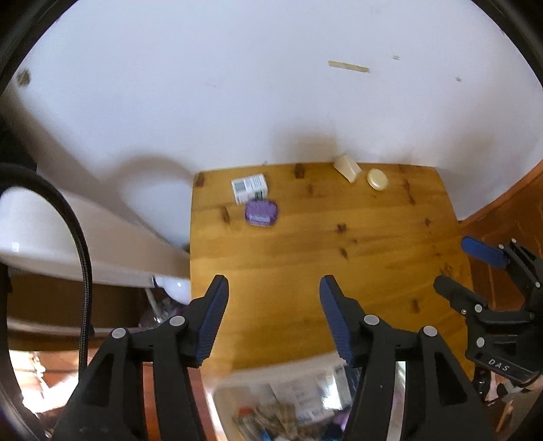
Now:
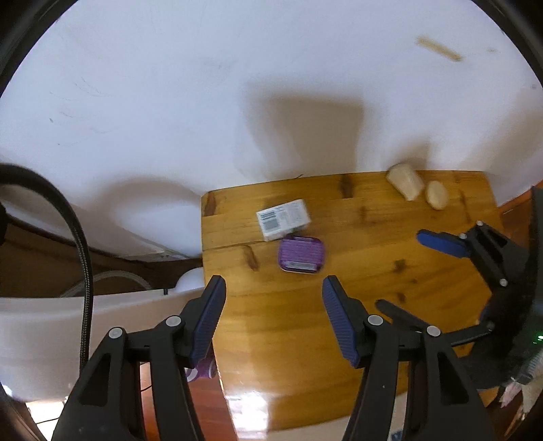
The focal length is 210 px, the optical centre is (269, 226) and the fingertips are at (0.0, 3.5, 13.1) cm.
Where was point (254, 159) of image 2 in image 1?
[233, 148]
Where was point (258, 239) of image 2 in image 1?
[232, 202]
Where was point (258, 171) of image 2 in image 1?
[236, 158]
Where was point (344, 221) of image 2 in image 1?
[296, 193]
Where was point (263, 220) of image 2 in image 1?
[235, 188]
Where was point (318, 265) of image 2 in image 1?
[272, 220]
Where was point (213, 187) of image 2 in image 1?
[204, 168]
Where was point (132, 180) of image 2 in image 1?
[147, 156]
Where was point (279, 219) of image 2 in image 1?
[246, 186]
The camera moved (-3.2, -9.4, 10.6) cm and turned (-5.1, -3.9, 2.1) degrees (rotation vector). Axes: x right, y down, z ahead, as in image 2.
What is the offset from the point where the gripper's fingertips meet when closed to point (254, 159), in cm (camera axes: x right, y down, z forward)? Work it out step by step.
In image 1: (233, 148)
Lens distortion: too large to triangulate
Estimated depth ≈ 24.6 cm
Right of the camera ≈ -1.8 cm
Down from the camera ≈ -8.1 cm
Offset = (right, down, depth) − fingertips = (-1.8, -8.1, 24.6) − (0.0, 3.5, 13.1) = (-1.8, -11.6, 11.5) cm
Between the fingers? no
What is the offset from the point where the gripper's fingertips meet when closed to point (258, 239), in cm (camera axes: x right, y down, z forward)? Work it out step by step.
In image 1: (232, 202)
Lens distortion: small
Without the rotation = (232, 202) rotated by (5.1, 3.9, -2.1) degrees = (245, 184)
Disparity in y = 184 − 239 = -55 px
Pixels from centre = 184 − 226 = -42 px
Depth = (focal length × move down − pixels from centre × move ahead) ÷ disparity = (210 × (-9.4) − (-42) × 10.6) ÷ (-55) = (-1974 − (-445.2)) ÷ (-55) = -1528.8 ÷ (-55) = 27.8 cm
Right of the camera = (x − centre x) × depth ÷ focal length = (258 − 269) × 27.8 ÷ 210 = -1.5 cm
Down from the camera = (y − centre y) × depth ÷ focal length = (239 − 226) × 27.8 ÷ 210 = 1.7 cm
Offset = (right, down, depth) − fingertips = (-1.5, 1.7, 27.8) − (0.0, 3.5, 13.1) = (-1.5, -1.8, 14.7) cm
Between the fingers? no
